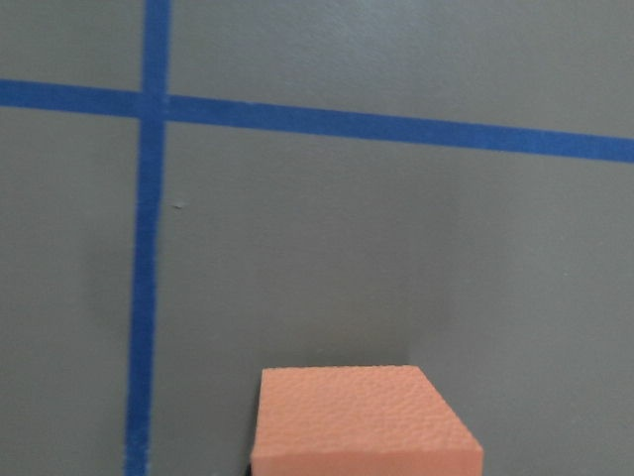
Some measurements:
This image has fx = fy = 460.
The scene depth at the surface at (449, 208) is 19 cm.
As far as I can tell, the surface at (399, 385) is 16 cm from the camera.
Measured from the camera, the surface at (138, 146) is 18 cm away.
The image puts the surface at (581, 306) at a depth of 20 cm.
